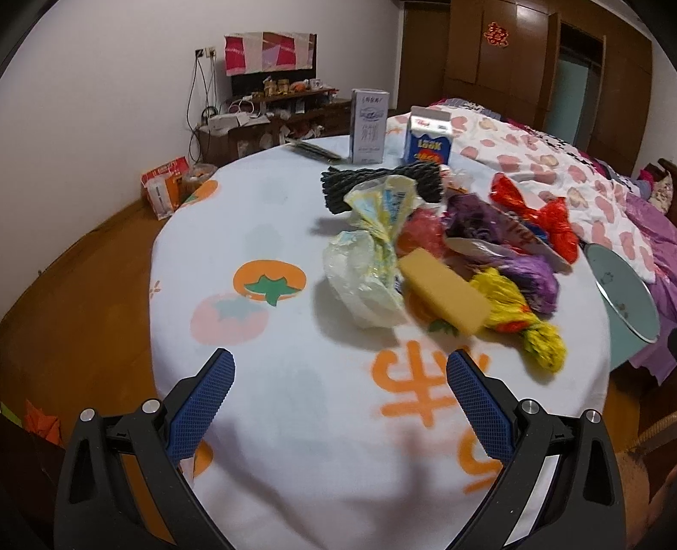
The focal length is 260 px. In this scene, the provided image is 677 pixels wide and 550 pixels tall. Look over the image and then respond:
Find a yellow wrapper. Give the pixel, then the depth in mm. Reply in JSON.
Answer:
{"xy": [524, 322], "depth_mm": 160}

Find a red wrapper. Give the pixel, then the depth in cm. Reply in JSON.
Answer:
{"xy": [541, 219], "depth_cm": 26.2}

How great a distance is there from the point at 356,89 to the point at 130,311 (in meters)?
1.251

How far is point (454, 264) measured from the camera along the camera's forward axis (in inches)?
9.33

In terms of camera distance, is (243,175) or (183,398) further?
(243,175)

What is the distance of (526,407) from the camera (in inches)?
2.36

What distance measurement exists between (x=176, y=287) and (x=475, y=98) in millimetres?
3598

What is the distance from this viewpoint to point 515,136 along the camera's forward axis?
925mm

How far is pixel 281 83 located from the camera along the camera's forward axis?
1639 mm

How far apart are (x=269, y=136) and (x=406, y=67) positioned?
296.7cm

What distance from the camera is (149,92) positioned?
3.658 feet

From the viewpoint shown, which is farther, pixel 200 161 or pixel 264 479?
pixel 200 161

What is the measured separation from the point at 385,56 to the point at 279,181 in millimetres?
3937

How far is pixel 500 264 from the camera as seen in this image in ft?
0.643

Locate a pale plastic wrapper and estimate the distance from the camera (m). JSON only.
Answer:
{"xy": [370, 275], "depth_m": 0.174}

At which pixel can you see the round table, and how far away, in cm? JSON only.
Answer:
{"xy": [263, 399], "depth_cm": 14.3}

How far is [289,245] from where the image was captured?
25.9 cm

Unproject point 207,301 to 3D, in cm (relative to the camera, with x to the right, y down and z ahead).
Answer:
(-10.8, 2.2, 19.9)

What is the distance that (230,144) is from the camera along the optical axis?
149.2 centimetres

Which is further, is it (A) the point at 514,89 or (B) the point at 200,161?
(A) the point at 514,89

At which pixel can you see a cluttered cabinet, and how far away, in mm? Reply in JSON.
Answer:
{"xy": [271, 116], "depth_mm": 1629}

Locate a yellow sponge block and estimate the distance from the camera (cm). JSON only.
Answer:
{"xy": [443, 290], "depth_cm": 18.2}

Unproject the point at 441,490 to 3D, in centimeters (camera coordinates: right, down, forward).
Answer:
(5.7, 11.9, 10.1)
